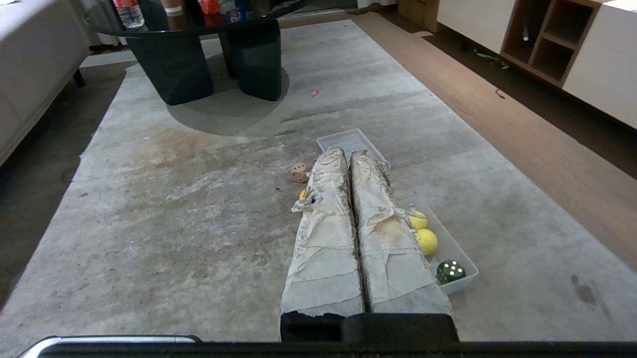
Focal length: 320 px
Relative to the camera, the surface at column 194, row 56 is deeper than the surface at column 93, row 163 by 0.2 meters.
The depth of the surface at column 581, row 193 is 1.0 meters.
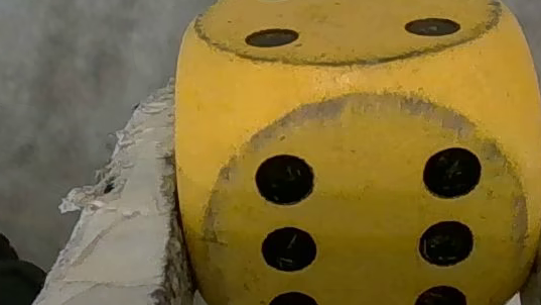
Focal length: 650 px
The depth of the surface at column 39, row 175 is 0.6 meters.
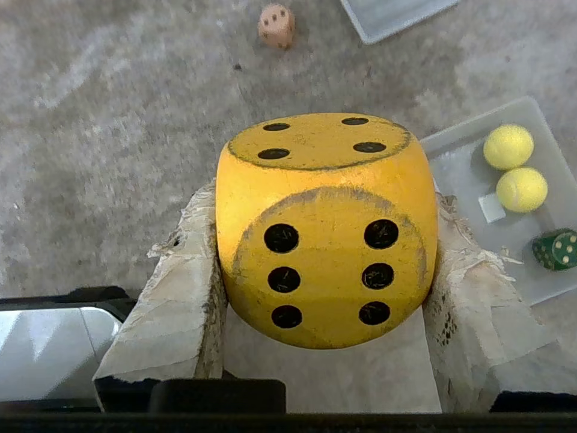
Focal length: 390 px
The depth of the surface at column 84, row 46 is 0.7 meters.
